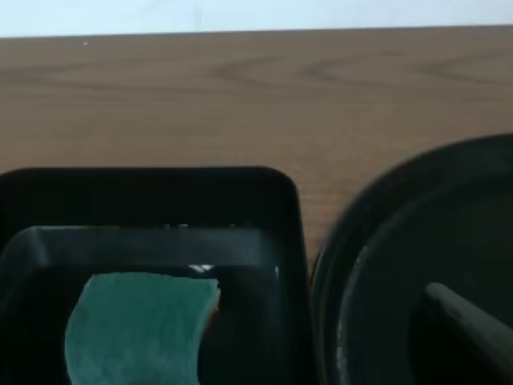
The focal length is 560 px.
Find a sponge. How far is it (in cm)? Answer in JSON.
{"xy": [139, 319], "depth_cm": 25.8}
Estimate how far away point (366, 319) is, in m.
0.280
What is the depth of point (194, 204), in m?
0.345
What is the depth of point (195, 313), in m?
0.261
